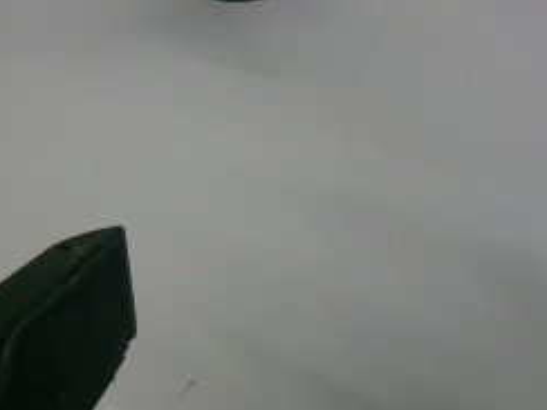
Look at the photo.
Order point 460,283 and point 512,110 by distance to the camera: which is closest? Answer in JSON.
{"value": "point 460,283"}
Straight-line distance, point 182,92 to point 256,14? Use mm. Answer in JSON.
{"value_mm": 61}
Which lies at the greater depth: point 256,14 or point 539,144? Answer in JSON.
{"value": "point 256,14"}
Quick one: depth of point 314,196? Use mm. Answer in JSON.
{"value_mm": 182}
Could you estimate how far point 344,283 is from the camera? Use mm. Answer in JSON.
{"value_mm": 160}
